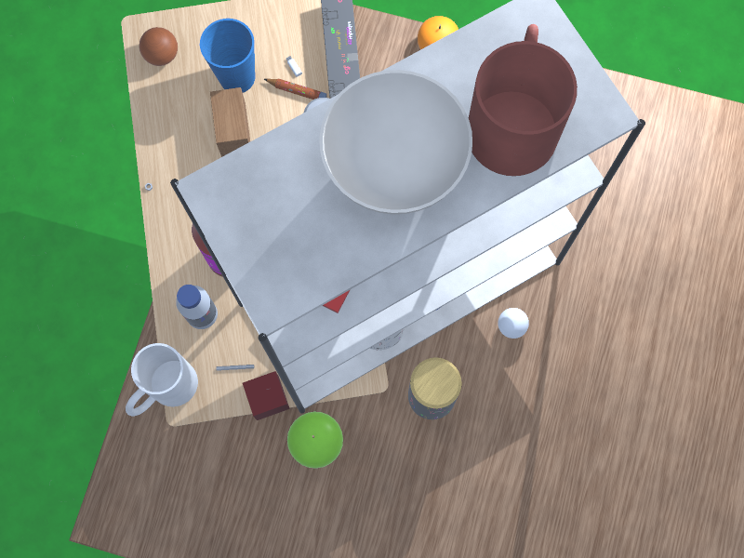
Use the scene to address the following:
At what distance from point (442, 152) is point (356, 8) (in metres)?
0.69

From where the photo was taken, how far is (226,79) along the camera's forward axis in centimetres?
152.8

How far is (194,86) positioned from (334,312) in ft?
1.94

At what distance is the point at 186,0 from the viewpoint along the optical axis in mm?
2470

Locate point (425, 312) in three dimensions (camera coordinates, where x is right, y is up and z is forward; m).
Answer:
(0.067, -0.042, 1.323)

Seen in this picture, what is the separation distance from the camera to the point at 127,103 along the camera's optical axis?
7.889 feet

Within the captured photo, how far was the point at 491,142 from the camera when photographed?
958 millimetres

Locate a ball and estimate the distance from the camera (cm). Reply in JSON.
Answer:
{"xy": [158, 46], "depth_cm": 155.1}

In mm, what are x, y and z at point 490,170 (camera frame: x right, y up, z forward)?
(114, 104, 1017)

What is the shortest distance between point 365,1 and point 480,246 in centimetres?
143.7

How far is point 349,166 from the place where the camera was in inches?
39.68

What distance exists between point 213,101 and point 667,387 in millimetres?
760

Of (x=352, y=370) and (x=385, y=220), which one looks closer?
(x=385, y=220)

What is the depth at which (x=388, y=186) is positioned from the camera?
1009mm

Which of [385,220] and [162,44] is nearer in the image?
[385,220]

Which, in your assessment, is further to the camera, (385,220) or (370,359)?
(370,359)

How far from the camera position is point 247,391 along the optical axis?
56.14 inches

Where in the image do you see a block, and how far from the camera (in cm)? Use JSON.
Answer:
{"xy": [230, 119], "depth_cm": 151.8}

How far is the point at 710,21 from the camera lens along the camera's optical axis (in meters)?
2.44
